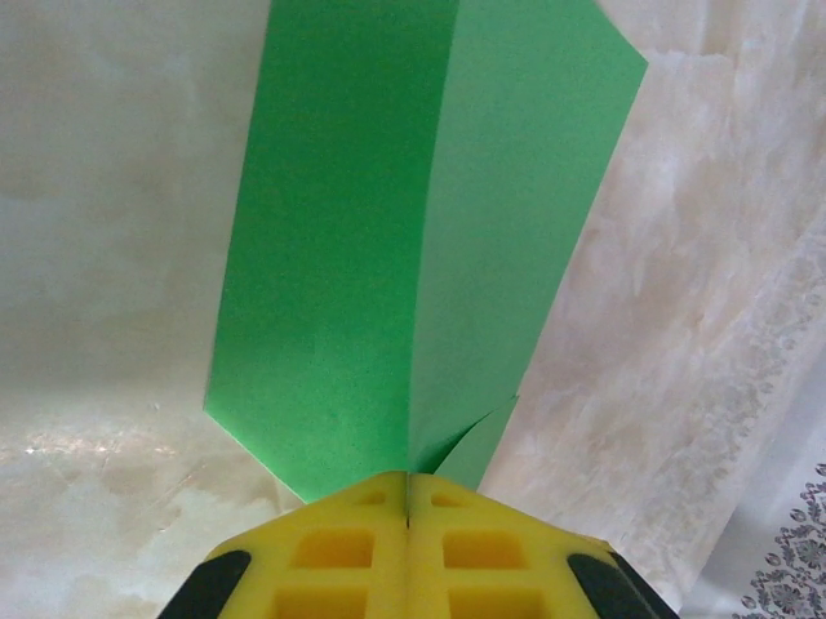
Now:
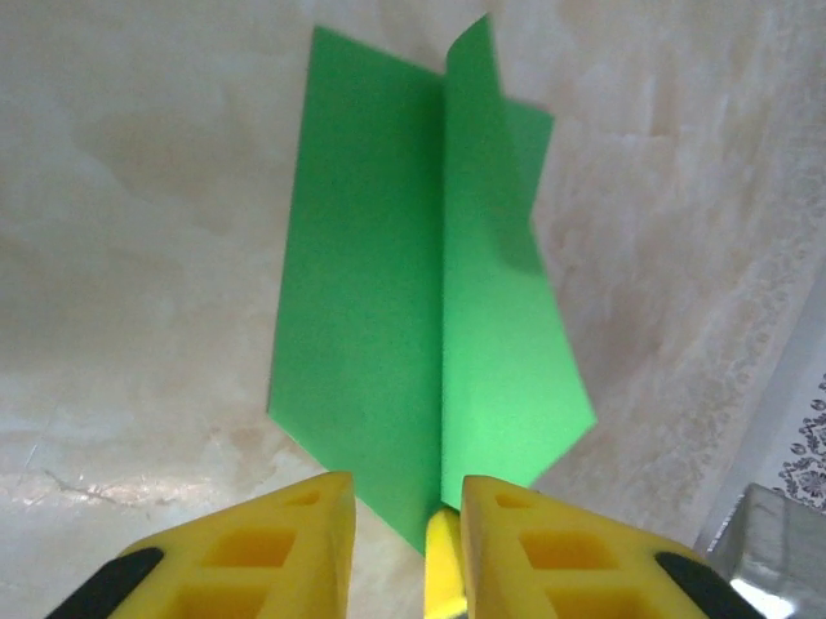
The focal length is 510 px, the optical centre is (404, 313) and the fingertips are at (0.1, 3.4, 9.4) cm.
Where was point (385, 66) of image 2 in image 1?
out of view
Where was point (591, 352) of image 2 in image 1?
[616, 332]
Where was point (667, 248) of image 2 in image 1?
[716, 203]
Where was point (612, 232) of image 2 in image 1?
[646, 184]
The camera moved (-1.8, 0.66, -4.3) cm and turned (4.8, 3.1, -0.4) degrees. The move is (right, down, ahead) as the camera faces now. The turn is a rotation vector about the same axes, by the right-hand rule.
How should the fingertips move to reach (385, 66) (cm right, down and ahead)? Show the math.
In image 1: out of view, so can't triangulate
Depth ≈ 13.2 cm
Right of the camera = (x - centre x) · depth / focal length = (385 - 404) · 13.2 / 510 = -0.5 cm
Down from the camera = (y - centre y) · depth / focal length = (66 - 313) · 13.2 / 510 = -6.4 cm
From the fingertips = (right, down, depth) - fingertips = (-0.5, -6.4, 13.2) - (0.1, 3.4, 9.4) = (-0.6, -9.8, 3.8) cm
Between the fingers? no
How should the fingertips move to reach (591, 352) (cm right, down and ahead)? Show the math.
In image 1: (616, 332)
Lens distortion: small
Without the rotation = (616, 332) rotated by (-4.8, -3.1, 0.4) degrees = (585, 376)
Shift in y = 376 - 352 = 24 px
Pixels from centre = 376 - 313 = 63 px
Depth = (focal length · move down - pixels from centre · move ahead) / shift = (510 · 0.66 - 63 · (-4.3)) / 24 = (336.6 - (-270.9)) / 24 = 607.5 / 24 = 25.3 cm
Right of the camera = (x - centre x) · depth / focal length = (591 - 404) · 25.3 / 510 = 9.3 cm
Down from the camera = (y - centre y) · depth / focal length = (352 - 313) · 25.3 / 510 = 1.9 cm
From the fingertips = (right, down, depth) - fingertips = (9.3, 1.9, 25.3) - (0.1, 3.4, 9.4) = (9.2, -1.5, 15.9) cm
Between the fingers? no
